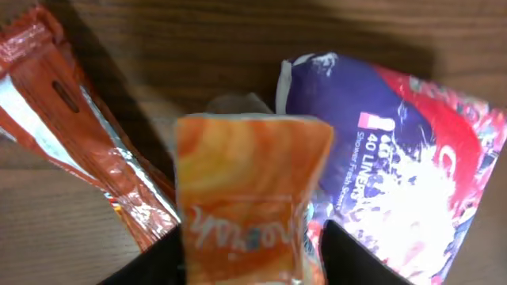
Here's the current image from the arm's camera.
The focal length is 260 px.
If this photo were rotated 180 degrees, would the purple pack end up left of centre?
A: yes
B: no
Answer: A
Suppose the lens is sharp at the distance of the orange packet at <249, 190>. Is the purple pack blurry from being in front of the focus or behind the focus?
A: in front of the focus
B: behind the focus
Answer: B
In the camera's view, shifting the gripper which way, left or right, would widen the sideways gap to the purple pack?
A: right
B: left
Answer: B
